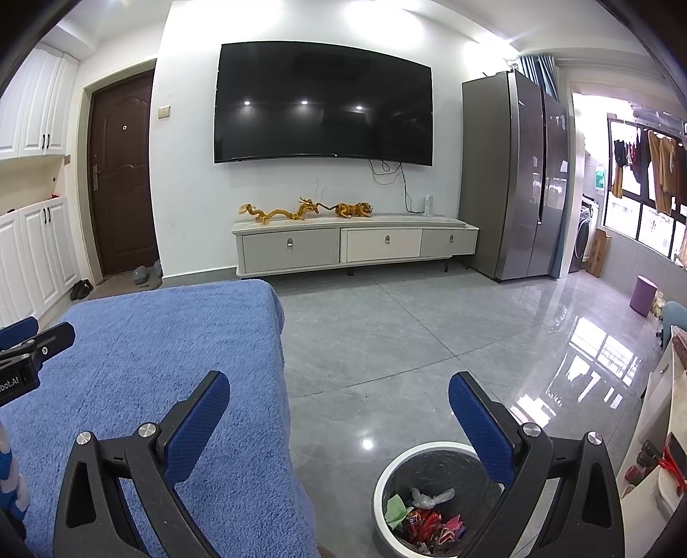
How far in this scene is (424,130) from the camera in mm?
1610

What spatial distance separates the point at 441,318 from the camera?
1343mm

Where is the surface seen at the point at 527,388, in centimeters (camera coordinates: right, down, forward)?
(76.9, 36.7, 83.2)

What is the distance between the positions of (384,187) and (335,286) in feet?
2.725

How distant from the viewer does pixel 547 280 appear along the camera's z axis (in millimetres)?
1990

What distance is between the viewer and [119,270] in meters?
1.889

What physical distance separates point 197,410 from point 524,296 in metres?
2.125

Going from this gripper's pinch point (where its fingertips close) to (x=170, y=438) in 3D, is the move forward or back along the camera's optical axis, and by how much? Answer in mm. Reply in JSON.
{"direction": "back", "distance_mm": 68}

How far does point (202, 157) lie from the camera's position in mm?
1335

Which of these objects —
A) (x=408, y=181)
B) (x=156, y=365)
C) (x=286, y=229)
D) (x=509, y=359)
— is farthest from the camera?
(x=408, y=181)

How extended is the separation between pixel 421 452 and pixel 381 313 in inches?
39.39

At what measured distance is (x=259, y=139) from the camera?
4.417ft

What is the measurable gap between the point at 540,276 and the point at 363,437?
244.0 centimetres

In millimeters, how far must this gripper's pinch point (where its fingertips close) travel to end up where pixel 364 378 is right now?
855

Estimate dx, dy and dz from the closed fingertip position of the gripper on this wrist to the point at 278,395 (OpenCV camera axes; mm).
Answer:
(-71, 74, 154)

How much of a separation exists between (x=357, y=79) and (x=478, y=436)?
1971 millimetres

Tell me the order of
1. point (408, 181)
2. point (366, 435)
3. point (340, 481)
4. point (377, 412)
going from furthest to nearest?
point (408, 181) → point (377, 412) → point (366, 435) → point (340, 481)

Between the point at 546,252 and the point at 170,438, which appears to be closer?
the point at 170,438

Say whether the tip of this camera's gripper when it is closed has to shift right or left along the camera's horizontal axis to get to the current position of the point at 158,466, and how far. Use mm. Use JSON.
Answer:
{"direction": "left", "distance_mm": 53}

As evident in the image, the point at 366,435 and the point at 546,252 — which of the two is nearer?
the point at 366,435

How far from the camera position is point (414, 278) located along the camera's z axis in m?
1.837

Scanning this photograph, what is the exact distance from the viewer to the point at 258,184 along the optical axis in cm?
153.8

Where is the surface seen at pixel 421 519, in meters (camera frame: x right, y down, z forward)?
(0.162, 0.439, 0.370)

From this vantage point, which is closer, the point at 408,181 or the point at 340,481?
the point at 340,481

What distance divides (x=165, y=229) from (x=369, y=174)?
1.482 m

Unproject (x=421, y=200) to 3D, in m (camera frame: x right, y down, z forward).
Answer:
(0.650, -0.786, 1.943)

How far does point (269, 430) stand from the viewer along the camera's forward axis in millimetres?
228
